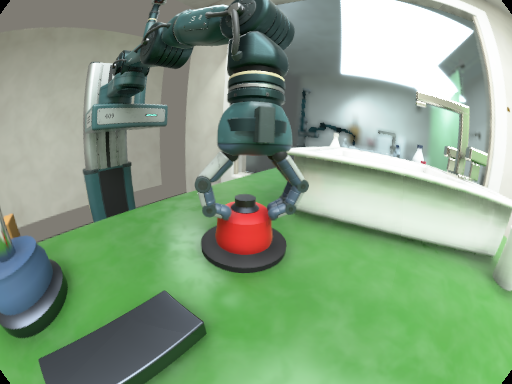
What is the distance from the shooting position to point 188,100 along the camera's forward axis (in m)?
2.092

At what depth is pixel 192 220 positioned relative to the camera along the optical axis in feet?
1.013

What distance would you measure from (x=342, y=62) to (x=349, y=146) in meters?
0.663

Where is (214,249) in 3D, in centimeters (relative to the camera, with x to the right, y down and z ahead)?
(-5.0, 7.0, 21.7)

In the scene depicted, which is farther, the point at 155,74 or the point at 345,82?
the point at 155,74

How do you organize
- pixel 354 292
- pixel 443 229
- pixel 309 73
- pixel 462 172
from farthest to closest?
1. pixel 309 73
2. pixel 462 172
3. pixel 443 229
4. pixel 354 292

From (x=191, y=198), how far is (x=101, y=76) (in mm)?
646

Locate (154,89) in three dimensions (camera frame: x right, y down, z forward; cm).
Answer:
(-190.4, -192.3, 280.1)

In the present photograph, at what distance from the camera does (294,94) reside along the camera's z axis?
134.8 cm

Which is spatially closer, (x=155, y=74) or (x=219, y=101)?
(x=219, y=101)

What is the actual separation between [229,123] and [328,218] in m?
0.259

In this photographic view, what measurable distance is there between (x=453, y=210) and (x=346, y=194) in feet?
0.703

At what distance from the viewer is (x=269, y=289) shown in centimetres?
17.3

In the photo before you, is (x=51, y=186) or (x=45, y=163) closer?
(x=45, y=163)

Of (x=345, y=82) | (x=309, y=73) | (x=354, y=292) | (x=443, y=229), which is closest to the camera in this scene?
(x=354, y=292)

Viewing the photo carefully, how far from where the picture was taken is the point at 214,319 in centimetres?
13.2

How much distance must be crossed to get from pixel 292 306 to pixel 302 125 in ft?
4.671

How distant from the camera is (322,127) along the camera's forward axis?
1305 millimetres

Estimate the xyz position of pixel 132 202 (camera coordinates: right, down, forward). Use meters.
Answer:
(-0.561, 0.048, 0.726)

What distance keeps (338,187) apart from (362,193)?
45mm

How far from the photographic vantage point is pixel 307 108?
1326 millimetres

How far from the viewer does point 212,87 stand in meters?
1.852

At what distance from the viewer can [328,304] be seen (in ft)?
0.494
